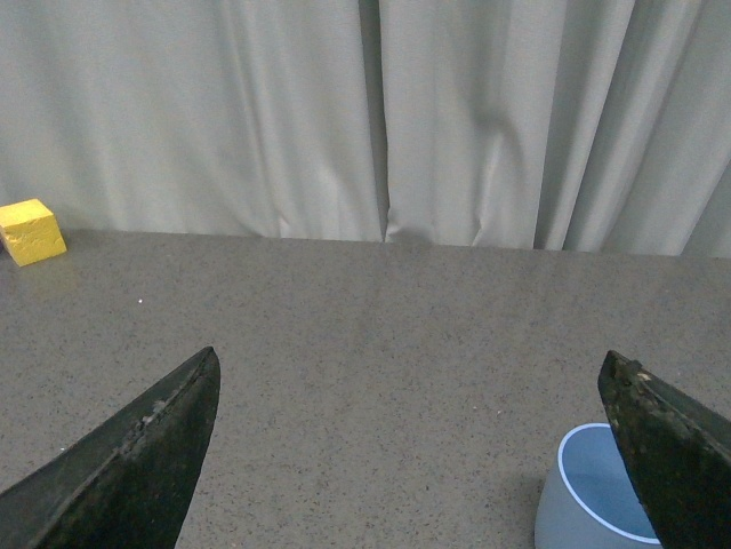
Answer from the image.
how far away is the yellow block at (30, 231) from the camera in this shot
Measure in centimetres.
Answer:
Approximately 58.3cm
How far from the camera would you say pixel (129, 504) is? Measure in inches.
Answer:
Approximately 2.7in
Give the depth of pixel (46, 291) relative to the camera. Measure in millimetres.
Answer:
Approximately 551mm
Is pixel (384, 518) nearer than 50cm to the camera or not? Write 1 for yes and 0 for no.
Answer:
1
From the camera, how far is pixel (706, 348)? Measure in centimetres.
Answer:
Approximately 54.3cm
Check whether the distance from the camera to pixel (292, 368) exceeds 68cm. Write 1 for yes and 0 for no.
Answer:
0
